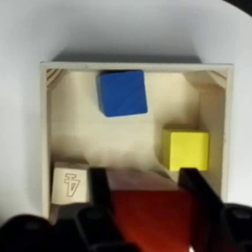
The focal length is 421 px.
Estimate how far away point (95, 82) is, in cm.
34.8
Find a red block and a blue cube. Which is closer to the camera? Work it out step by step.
Red block: at (153, 227), depth ≈ 14.6 cm
Blue cube: at (123, 93), depth ≈ 29.5 cm
Comparison: 14.6 < 29.5
Closer: red block
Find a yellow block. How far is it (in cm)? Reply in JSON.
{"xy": [187, 151], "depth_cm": 32.7}
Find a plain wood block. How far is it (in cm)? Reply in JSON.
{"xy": [70, 185], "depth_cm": 32.6}
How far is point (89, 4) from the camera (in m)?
0.338
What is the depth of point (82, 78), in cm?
34.9
